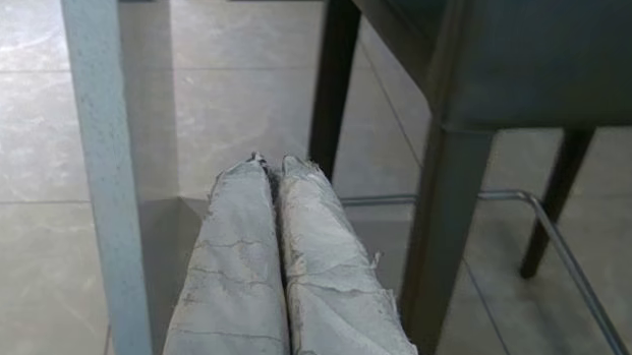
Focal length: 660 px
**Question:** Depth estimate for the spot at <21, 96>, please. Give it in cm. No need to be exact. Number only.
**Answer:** 156

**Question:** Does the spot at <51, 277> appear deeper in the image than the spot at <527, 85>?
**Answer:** Yes

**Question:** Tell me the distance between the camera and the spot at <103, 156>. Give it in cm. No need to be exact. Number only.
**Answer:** 52

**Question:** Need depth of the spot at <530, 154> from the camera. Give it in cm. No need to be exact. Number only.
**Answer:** 152

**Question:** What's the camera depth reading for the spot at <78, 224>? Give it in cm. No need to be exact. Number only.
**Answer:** 117

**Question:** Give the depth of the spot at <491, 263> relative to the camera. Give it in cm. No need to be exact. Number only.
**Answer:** 120

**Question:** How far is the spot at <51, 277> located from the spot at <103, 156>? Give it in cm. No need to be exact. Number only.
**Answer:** 62

